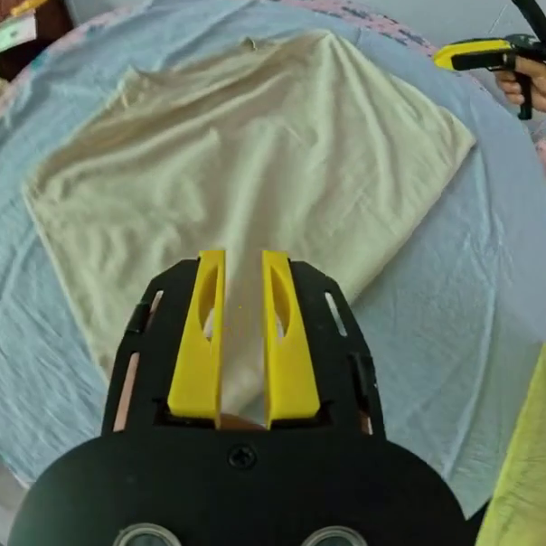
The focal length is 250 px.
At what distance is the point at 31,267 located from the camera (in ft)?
0.770

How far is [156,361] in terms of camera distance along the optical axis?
0.068m

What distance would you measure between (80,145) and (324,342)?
411mm

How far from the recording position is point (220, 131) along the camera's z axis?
0.316m

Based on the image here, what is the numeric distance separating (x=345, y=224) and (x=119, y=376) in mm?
292

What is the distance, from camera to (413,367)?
0.892 ft

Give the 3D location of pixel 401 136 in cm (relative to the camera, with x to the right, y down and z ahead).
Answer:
(22.8, -22.9, 37.2)

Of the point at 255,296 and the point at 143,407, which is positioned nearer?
the point at 143,407

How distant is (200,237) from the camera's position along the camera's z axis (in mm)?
268

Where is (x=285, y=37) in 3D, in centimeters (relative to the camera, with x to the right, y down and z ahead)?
(4.6, -53.0, 42.8)

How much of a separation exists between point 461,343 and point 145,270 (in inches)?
15.92

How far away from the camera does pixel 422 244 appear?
1.041 feet

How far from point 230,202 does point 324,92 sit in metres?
0.274

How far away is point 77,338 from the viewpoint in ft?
0.746

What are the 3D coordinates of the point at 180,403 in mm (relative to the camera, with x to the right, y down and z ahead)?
(-24, 35, 60)

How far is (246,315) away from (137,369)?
7.68 inches

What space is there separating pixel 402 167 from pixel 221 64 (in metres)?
0.366

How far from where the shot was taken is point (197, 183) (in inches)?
11.16

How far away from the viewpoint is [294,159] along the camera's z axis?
0.321m

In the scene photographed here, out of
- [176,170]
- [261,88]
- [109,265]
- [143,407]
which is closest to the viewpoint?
[143,407]

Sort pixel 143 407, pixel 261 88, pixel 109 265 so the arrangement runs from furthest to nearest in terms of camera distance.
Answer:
pixel 261 88, pixel 109 265, pixel 143 407

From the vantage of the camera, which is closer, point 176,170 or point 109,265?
point 109,265

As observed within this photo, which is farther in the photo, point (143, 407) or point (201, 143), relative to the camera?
point (201, 143)
